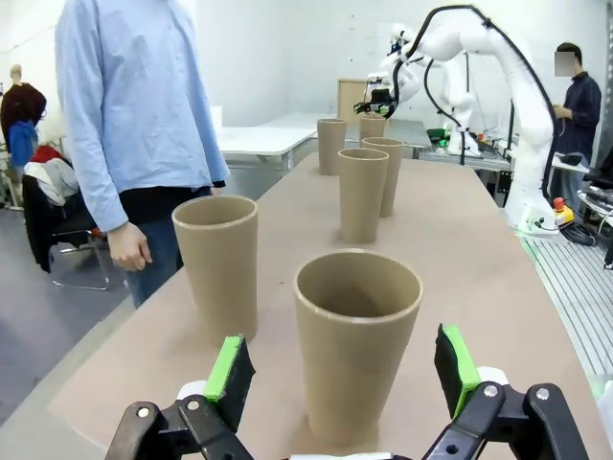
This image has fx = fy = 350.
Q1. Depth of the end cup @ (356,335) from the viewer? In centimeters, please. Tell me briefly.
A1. The distance between the lens and the end cup @ (356,335) is 19.4cm.

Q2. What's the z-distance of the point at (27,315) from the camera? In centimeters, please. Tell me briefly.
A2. The range from the camera to the point at (27,315) is 163.0cm.

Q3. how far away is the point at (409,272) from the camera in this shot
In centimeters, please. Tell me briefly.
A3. The camera sees the point at (409,272) at a depth of 23.7cm.

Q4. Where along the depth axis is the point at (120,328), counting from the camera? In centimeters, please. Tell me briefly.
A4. The point at (120,328) sits 39.5cm from the camera.

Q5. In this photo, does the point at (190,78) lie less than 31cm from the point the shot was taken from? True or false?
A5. False.

